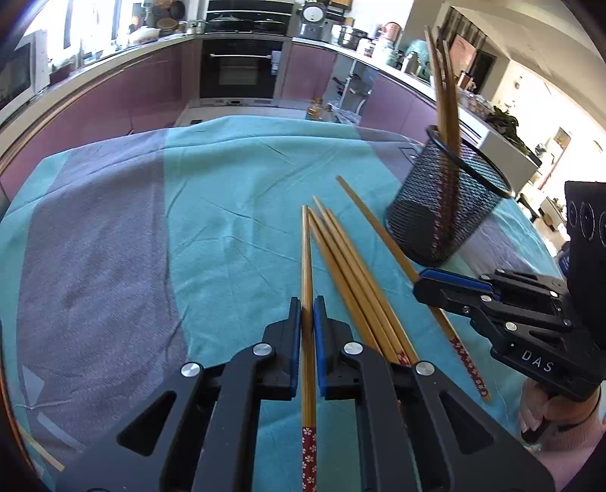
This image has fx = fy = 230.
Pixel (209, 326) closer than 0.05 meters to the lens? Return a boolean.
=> false
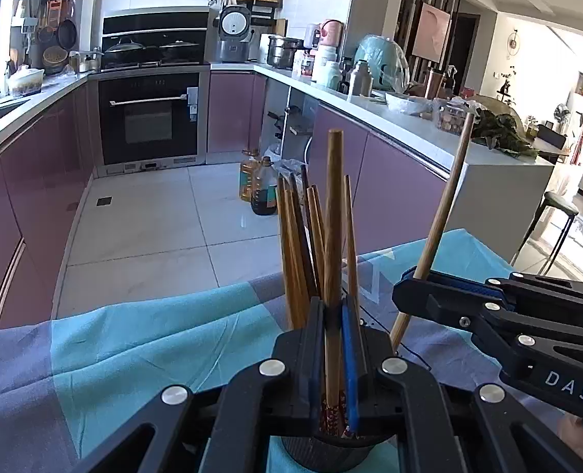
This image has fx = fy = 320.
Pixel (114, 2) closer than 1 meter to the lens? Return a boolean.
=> false
